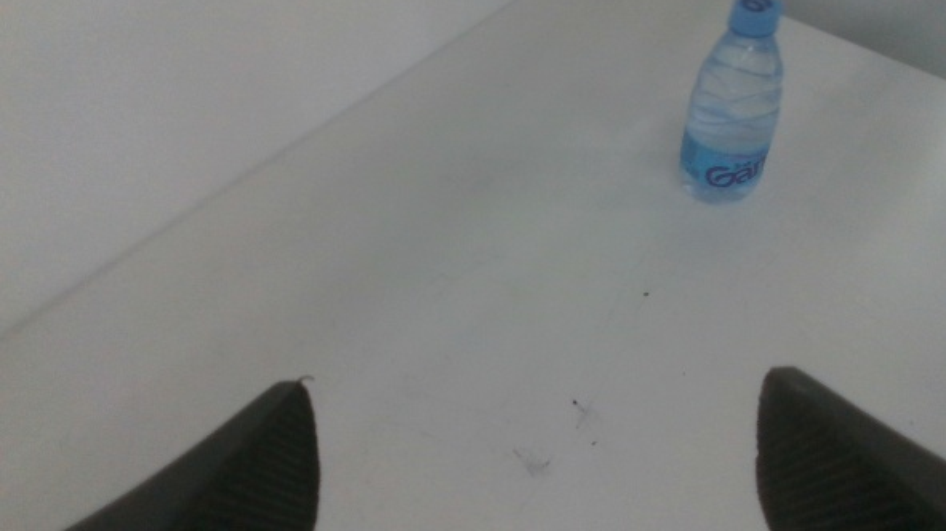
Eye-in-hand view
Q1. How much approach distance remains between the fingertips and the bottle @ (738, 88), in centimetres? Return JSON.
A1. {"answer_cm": 39.5}

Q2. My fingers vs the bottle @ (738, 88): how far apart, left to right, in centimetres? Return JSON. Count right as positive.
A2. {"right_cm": 14.8}

